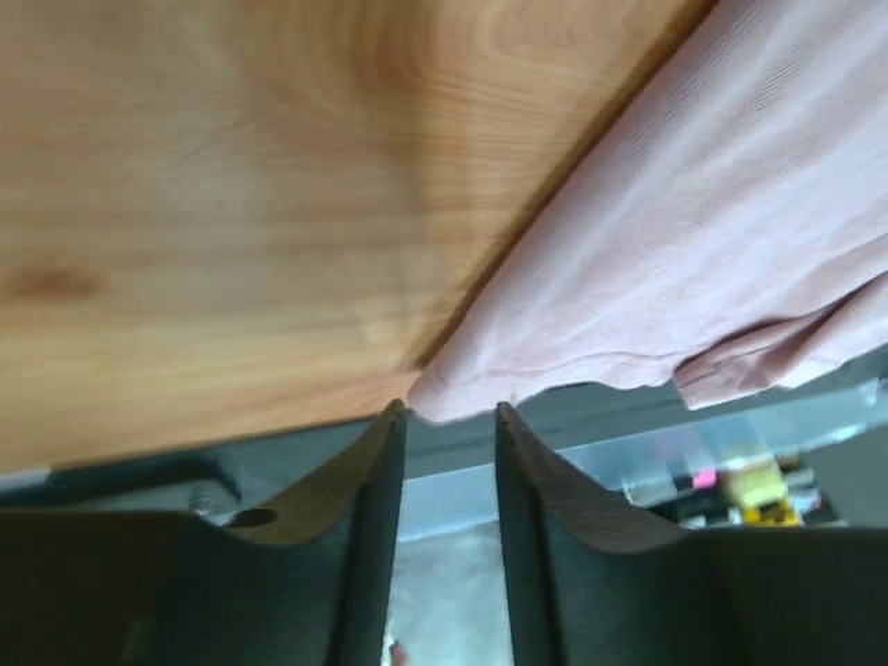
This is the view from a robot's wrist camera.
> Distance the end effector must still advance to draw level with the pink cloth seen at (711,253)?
I'd say 3.6 cm.
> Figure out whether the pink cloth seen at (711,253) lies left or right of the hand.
From what I can see, right.
